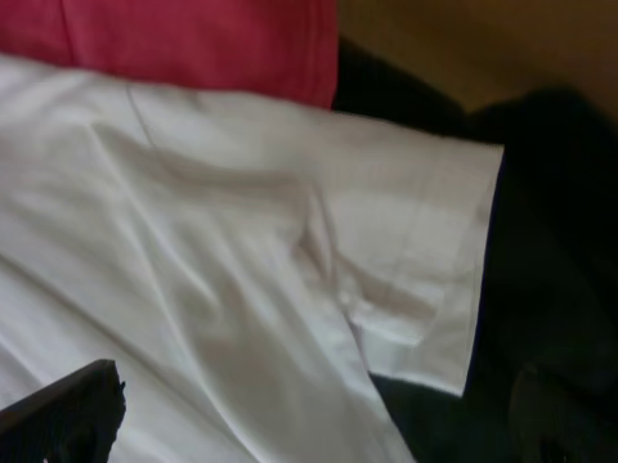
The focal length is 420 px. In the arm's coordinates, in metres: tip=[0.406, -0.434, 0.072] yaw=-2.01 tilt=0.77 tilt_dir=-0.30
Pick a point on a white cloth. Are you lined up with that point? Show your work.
White cloth: pixel (219, 238)
Going straight down, the gripper lands at: (339, 379)
Gap right in the image ≈ -0.045 m
Gap up in the image ≈ 0.052 m
Image right, in the arm's axes = (cos(yaw), sin(yaw)) = (cos(-2.01), sin(-2.01)) = (-0.425, -0.905)
Image up, in the arm's axes = (-sin(yaw), cos(yaw)) = (0.905, -0.425)
Move = gap right × image right + gap up × image up = -0.045 × (-0.425, -0.905) + 0.052 × (0.905, -0.425) = (0.066, 0.019) m
Goal = tip + move = (0.406, -0.434) + (0.066, 0.019) = (0.472, -0.415) m
Distance to move = √(0.066² + 0.019²) = 0.069 m
Lined up (within 0.02 m)? 0.069 ≥ 0.02, so no
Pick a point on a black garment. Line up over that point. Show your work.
Black garment: pixel (608, 295)
Going straight down, the gripper lands at: (339, 379)
Gap right in the image ≈ 0.096 m
Gap up in the image ≈ 0.029 m
Image right, in the arm's axes = (cos(yaw), sin(yaw)) = (cos(-2.01), sin(-2.01)) = (-0.425, -0.905)
Image up, in the arm's axes = (-sin(yaw), cos(yaw)) = (0.905, -0.425)
Move = gap right × image right + gap up × image up = 0.096 × (-0.425, -0.905) + 0.029 × (0.905, -0.425) = (-0.015, -0.099) m
Goal = tip + move = (0.406, -0.434) + (-0.015, -0.099) = (0.391, -0.533) m
Distance to move = √((-0.015)² + (-0.099)²) = 0.100 m
Lined up to begin with (within 0.02 m)? 0.100 ≥ 0.02, so no
